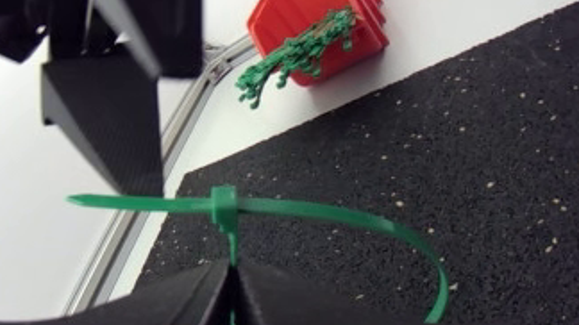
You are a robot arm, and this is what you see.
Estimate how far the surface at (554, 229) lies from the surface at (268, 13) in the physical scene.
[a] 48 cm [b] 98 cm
[a] 48 cm
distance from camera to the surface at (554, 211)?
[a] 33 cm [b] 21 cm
[b] 21 cm
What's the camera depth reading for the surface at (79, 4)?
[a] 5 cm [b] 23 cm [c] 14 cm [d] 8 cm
[c] 14 cm
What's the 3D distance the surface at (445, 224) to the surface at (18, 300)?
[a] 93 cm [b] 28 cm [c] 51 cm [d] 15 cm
[c] 51 cm
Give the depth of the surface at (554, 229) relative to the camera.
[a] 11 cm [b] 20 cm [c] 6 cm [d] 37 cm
[b] 20 cm
